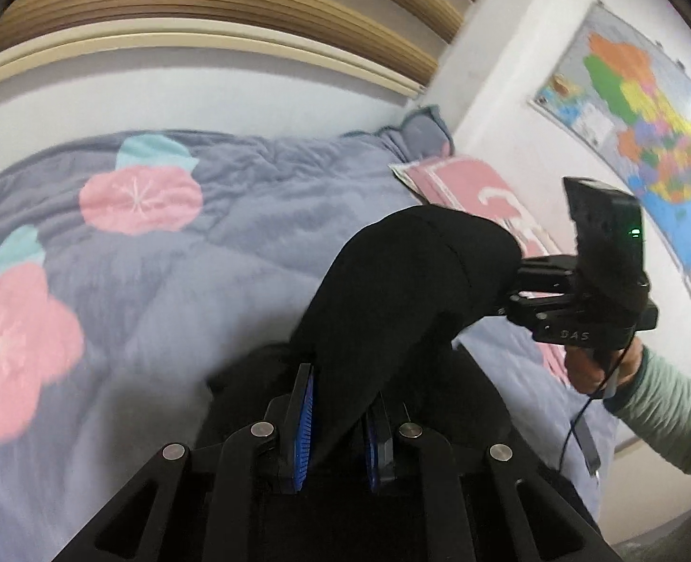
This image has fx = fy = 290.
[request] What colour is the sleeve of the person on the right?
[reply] Pale green
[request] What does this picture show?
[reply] A gripper holds black fabric over a bed with a flower-patterned cover, while a hand on the right holds another black gripping device that is also pinching the fabric.
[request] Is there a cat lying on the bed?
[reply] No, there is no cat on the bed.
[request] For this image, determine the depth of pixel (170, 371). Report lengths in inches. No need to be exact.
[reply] 10 inches
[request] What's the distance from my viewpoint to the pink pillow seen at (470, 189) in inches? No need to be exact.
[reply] 29 inches
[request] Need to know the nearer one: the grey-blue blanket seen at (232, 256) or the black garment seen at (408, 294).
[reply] The black garment
